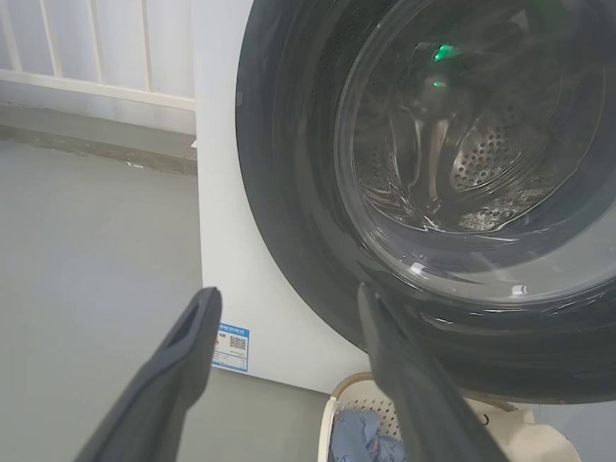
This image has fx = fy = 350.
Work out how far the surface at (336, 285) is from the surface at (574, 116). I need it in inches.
11.7 inches.

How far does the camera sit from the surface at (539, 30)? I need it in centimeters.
30.5 centimeters.

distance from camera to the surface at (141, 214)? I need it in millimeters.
966 millimeters.

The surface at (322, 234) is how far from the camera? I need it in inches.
15.5 inches.

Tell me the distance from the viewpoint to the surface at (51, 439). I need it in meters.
0.459 meters.

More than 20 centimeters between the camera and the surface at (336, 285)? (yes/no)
Yes.

